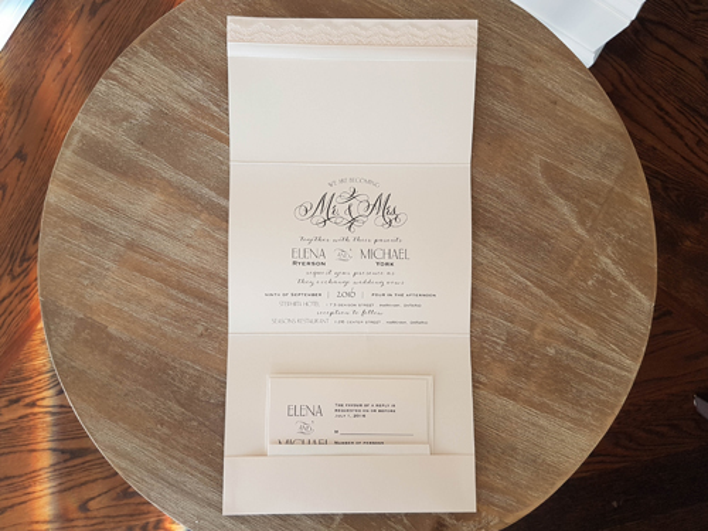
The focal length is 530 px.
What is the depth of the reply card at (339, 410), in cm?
40.1
